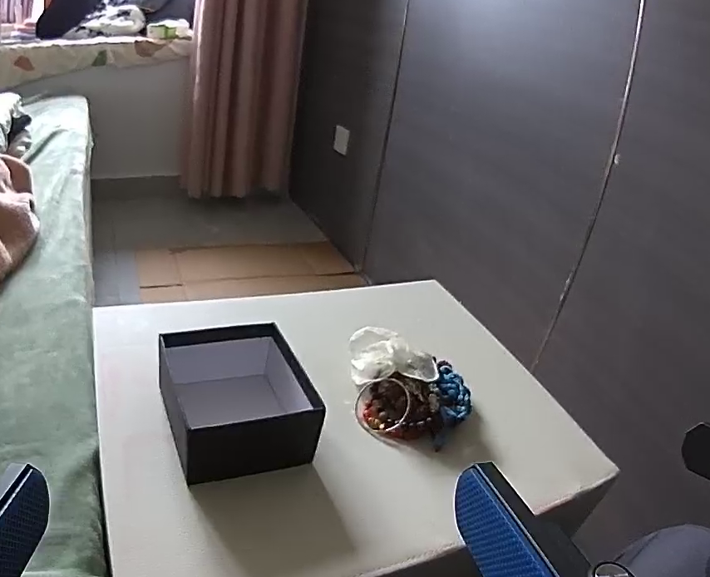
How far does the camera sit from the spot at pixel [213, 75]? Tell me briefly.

Estimated at 1.636 m.

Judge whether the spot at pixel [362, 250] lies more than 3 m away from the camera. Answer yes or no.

No

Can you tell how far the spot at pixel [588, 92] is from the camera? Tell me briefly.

Approximately 0.809 m.

